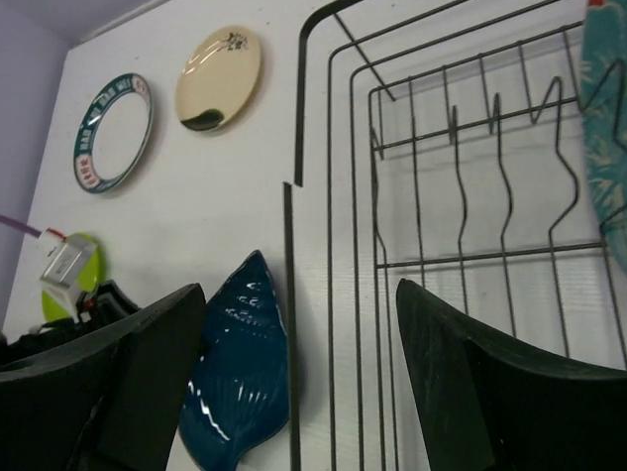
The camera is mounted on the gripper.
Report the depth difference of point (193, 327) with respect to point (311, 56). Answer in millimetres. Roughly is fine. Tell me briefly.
Close to -319mm.
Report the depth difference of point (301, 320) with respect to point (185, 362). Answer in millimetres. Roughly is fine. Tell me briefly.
Close to 258mm.
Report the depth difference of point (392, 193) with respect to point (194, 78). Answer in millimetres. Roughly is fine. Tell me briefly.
Close to -197mm.
